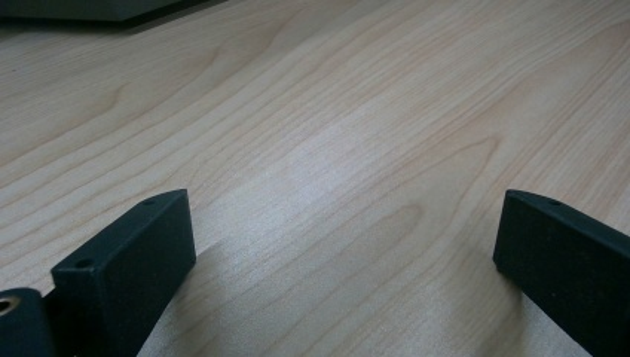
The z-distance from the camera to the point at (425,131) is 10.1 cm.
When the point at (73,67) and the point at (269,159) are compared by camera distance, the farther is the point at (73,67).
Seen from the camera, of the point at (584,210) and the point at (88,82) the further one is the point at (88,82).
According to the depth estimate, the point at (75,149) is 9.6 cm from the camera.
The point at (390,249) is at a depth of 7.7 cm.
